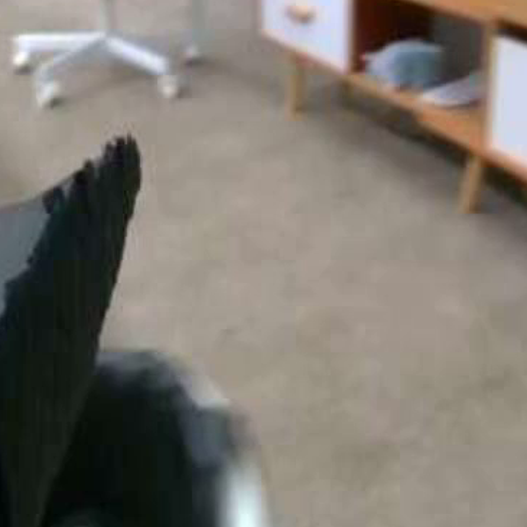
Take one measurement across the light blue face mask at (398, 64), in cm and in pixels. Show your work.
Actual size ≈ 19.9 cm
Edges: (366, 64), (442, 64)
Apparent size = 442 − 366 = 76 px
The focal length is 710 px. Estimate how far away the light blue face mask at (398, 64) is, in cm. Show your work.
Distance from the camera = focal length × actual size ÷ apparent size = 710 × 19.9 ÷ 76 = 185.9 cm
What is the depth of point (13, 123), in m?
2.04
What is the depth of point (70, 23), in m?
3.02
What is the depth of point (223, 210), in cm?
164.2
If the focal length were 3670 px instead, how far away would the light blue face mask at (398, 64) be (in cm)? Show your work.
Distance from the camera = focal length × actual size ÷ apparent size = 3670 × 19.9 ÷ 76 = 961.0 cm
